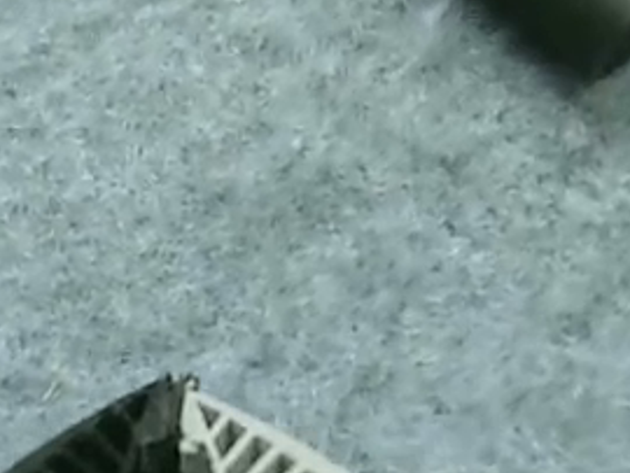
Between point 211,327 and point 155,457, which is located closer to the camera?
point 155,457

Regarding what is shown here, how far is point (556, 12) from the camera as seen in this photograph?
0.14 m

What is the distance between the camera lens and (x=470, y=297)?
15.1cm

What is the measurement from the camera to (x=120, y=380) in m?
0.15

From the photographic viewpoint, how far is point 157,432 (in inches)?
4.61

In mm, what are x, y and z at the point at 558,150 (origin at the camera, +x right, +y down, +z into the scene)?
(35, -12, 153)

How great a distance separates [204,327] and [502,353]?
4.3 cm

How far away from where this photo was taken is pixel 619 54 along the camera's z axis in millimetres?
146

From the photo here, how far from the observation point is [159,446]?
0.12m

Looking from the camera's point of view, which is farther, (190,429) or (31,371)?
(31,371)

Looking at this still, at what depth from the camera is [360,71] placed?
0.521 feet

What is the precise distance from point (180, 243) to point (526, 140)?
0.172 feet

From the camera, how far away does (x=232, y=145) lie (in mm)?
159

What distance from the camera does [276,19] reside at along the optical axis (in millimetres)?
162

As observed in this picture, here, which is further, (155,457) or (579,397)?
(579,397)

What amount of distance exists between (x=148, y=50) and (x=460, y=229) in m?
0.06

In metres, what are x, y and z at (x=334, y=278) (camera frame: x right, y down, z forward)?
(0.003, 0.006, 0.153)

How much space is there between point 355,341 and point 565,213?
35mm

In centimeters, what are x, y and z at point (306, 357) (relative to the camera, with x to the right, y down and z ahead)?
(-0.1, 1.7, 15.1)

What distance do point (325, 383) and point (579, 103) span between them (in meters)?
0.05
